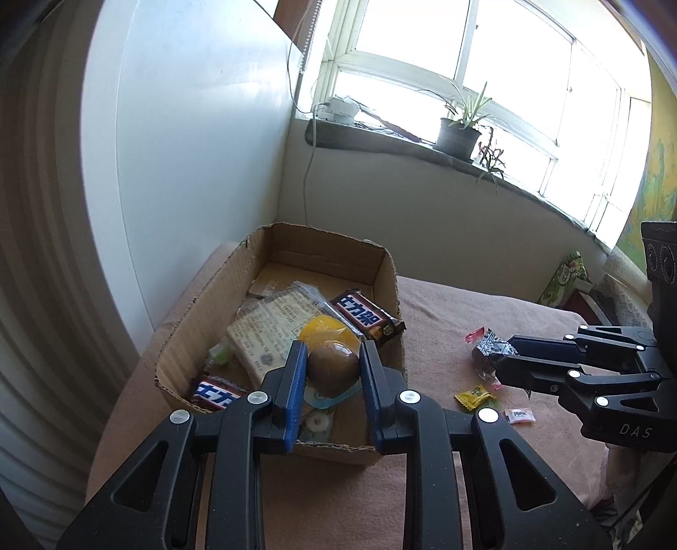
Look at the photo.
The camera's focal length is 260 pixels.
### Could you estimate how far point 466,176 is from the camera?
67.5 cm

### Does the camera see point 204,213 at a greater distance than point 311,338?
yes

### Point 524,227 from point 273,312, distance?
94.1 cm

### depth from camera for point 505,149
123.3 cm

